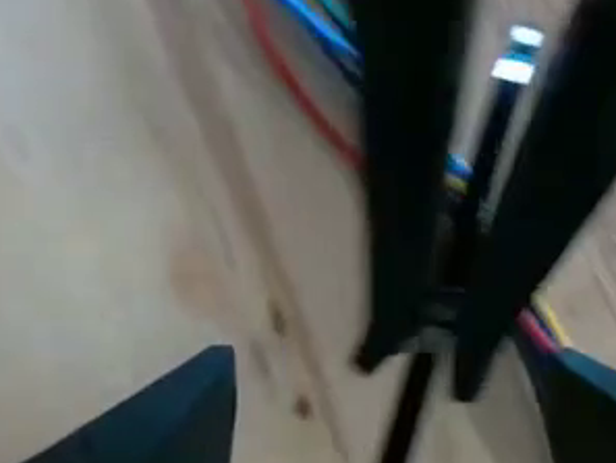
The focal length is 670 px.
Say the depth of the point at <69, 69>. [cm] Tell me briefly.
Looks like 16 cm.
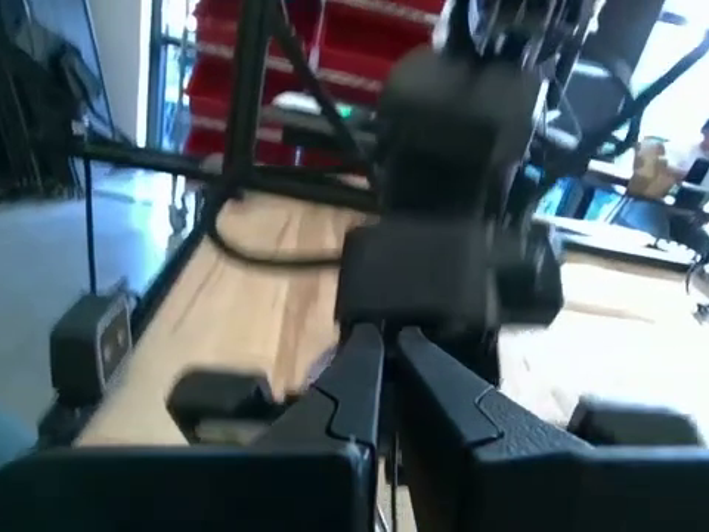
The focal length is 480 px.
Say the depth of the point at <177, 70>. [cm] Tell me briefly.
Looks like 287 cm.
